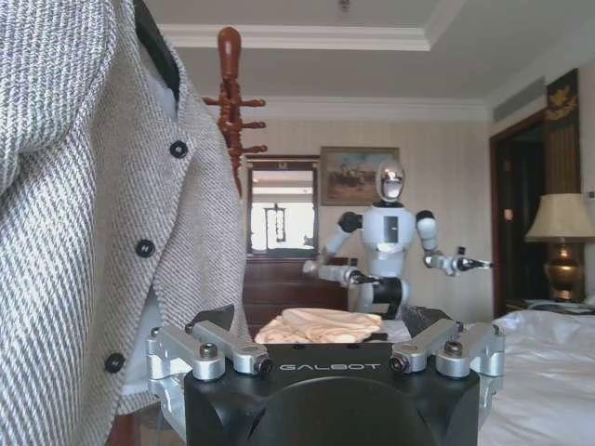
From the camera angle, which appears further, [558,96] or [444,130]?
[444,130]

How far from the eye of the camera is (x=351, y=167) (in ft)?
12.37

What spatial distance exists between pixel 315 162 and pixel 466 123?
1.66 m

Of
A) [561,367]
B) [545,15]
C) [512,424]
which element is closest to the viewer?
[512,424]

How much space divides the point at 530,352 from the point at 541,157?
300.3 cm

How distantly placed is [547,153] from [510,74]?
87.4 centimetres

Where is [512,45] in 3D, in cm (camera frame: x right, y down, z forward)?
(164.7, -140.8, 280.3)

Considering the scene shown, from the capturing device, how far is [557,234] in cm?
236.7

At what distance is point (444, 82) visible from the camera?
11.259 ft

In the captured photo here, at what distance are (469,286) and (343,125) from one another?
210.5 centimetres

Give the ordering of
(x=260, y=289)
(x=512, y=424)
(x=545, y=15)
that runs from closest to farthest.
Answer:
(x=512, y=424)
(x=545, y=15)
(x=260, y=289)

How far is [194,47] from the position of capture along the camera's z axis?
2805mm

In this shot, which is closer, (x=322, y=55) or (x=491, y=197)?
(x=322, y=55)

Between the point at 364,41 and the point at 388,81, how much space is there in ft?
2.20

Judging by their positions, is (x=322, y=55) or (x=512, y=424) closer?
(x=512, y=424)

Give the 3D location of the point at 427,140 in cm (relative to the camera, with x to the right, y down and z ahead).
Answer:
(134.0, -91.7, 382.6)

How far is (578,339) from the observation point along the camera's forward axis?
4.394 feet

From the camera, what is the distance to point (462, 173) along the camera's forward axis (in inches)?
150.42

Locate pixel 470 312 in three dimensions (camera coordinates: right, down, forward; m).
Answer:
(1.760, 0.866, 3.740)

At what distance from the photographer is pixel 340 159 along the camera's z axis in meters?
3.77

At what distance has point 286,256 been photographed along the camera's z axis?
3.32 meters

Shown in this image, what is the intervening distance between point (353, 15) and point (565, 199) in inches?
76.17

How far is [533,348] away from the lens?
1.28 m
